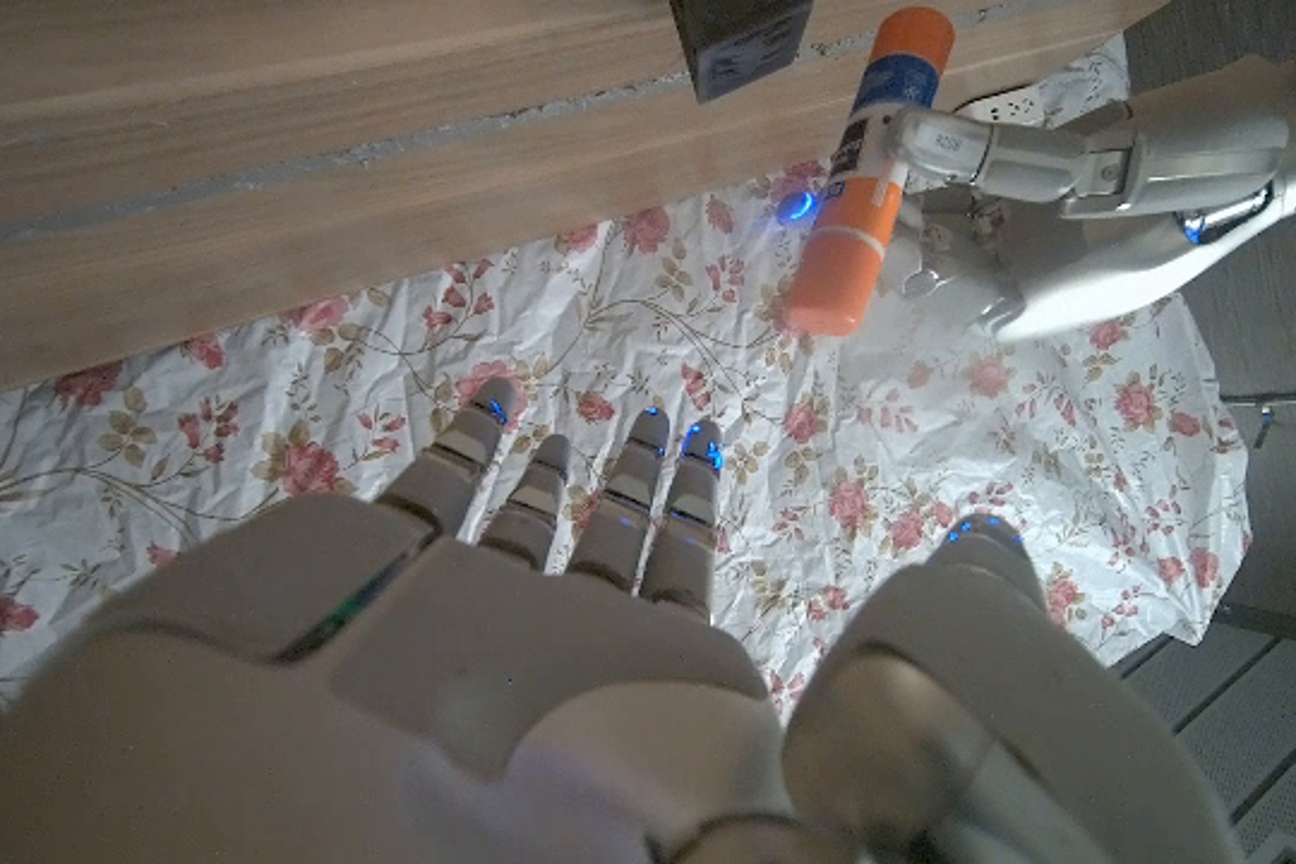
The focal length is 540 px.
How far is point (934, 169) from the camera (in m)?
0.178
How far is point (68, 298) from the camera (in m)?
0.356
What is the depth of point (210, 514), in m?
0.526
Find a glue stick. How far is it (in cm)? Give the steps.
Pixel: (860, 200)
Opposite edges: (833, 158), (904, 182)
Size in pixels = √((904 − 833)² + (182 − 158)²) = 75 px
Physical size ≈ 2.5 cm
Distance from the camera = focal length × physical size / size in pixels = 540 × 2.5 / 75 = 18.0 cm
